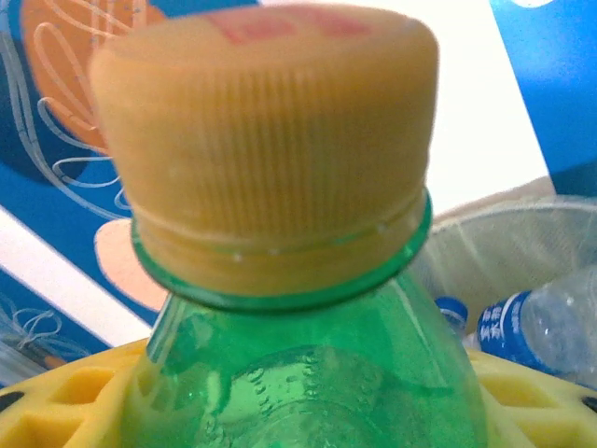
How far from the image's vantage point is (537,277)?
1.027 ft

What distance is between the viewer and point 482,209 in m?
0.31

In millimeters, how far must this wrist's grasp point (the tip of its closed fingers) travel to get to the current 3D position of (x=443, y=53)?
237

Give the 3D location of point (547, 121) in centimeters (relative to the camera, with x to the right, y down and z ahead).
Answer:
(18.1, -7.4, 26.3)

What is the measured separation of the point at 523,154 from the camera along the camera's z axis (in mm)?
281

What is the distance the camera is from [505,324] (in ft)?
0.92

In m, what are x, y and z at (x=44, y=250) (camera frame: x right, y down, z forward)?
(-0.337, 0.035, 0.484)

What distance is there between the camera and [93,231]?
17.34 inches

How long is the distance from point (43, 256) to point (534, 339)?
0.57 m

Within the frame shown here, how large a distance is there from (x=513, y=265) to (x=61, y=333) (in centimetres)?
69.1

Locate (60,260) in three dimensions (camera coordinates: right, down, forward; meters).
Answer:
(-0.321, 0.050, 0.493)

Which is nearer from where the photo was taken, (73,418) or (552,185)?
(73,418)

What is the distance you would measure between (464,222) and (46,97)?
39.3 centimetres

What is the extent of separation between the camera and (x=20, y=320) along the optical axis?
0.63m

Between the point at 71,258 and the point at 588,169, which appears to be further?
the point at 71,258

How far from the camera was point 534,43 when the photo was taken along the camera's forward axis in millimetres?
235

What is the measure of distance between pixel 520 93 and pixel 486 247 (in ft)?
0.42

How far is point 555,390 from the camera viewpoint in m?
0.07

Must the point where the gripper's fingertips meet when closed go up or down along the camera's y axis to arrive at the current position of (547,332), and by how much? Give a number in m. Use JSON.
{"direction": "down", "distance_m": 0.045}

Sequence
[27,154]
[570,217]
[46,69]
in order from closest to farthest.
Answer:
[570,217] < [46,69] < [27,154]

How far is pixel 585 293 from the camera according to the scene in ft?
0.89

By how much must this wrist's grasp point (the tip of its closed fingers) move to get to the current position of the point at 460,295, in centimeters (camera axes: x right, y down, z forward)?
(15.6, 3.5, 25.8)

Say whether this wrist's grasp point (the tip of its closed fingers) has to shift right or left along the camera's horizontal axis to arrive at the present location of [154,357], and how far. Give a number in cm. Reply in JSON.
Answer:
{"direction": "left", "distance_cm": 3.2}

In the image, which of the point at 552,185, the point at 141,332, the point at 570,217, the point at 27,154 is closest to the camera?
the point at 570,217

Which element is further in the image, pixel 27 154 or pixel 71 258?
pixel 71 258

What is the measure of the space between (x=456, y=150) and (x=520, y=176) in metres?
0.06

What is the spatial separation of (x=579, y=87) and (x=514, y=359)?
0.20m
